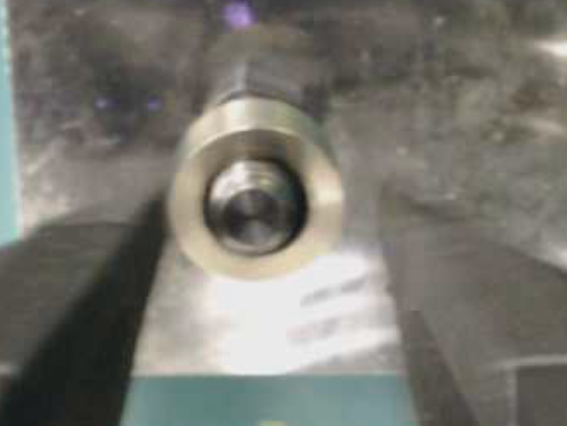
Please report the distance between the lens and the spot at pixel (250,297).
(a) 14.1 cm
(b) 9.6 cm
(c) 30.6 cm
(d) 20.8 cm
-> d
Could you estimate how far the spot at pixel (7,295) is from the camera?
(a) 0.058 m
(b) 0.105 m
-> b
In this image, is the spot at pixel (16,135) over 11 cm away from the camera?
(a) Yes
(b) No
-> a
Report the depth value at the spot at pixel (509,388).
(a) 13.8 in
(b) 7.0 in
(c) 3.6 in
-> c
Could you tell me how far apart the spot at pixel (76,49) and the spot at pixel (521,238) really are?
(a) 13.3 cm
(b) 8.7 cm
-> b
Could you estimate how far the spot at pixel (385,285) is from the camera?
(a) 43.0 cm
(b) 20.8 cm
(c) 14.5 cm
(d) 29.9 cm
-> b
